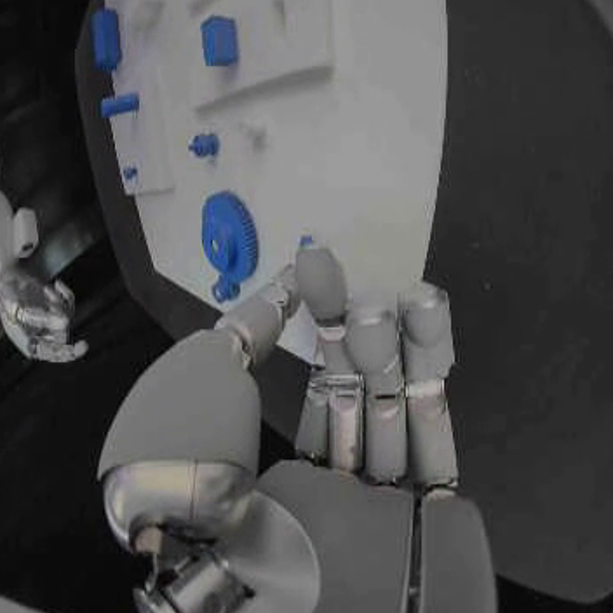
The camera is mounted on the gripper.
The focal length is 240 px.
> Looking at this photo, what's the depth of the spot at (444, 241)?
10.5 centimetres
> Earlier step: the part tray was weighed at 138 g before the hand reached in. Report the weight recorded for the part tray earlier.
138 g
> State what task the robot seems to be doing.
picking up or assembling small parts
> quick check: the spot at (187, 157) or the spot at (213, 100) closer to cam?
the spot at (213, 100)
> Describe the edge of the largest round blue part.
ridged with small teeth
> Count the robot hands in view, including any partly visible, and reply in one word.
two
